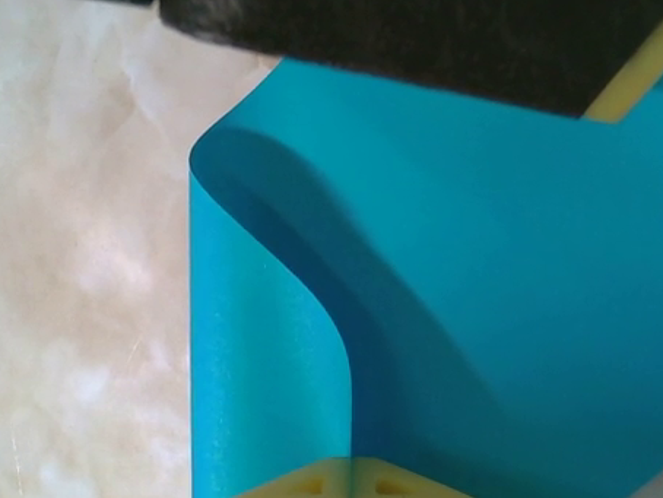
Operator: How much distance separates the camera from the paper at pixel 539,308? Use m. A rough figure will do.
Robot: 0.09 meters
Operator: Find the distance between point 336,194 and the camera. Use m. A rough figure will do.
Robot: 0.11 meters
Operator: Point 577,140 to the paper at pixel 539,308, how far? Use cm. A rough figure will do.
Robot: 3 centimeters
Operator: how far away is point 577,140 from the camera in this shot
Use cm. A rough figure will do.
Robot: 9 centimeters
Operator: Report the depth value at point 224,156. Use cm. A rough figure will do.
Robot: 12 centimeters
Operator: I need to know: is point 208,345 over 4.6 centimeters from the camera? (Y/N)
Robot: Y
